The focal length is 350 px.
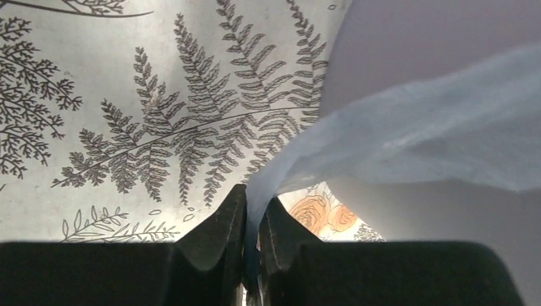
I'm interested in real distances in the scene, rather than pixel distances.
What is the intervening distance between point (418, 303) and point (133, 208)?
0.126 metres

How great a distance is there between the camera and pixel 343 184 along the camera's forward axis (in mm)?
171

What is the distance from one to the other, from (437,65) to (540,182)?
0.170 ft

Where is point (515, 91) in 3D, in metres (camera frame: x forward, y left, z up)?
(0.117, -0.081, 0.020)

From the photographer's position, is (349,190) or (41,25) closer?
(41,25)

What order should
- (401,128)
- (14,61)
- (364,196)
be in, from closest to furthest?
(14,61), (401,128), (364,196)

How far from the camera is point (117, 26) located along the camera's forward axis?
0.107m

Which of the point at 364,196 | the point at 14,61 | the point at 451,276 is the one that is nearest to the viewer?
the point at 451,276

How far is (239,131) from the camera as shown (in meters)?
0.154

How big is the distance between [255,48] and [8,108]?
8.7cm

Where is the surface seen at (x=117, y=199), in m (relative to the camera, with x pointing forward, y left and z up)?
(0.132, 0.058, -0.018)

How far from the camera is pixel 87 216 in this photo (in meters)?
0.127

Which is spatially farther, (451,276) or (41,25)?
(41,25)

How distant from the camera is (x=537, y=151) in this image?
0.381 feet

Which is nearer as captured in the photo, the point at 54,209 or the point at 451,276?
the point at 451,276

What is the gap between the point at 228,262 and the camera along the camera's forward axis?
8.4 cm

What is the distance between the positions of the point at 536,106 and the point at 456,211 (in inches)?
1.75

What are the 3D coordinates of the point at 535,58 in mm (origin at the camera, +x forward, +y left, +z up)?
(112, -84, 30)

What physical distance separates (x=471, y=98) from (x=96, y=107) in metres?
0.129

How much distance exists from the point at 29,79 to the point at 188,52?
0.050 metres

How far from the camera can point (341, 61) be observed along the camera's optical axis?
0.164m

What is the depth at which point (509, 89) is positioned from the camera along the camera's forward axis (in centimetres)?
11.8

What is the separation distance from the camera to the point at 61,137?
0.111 metres
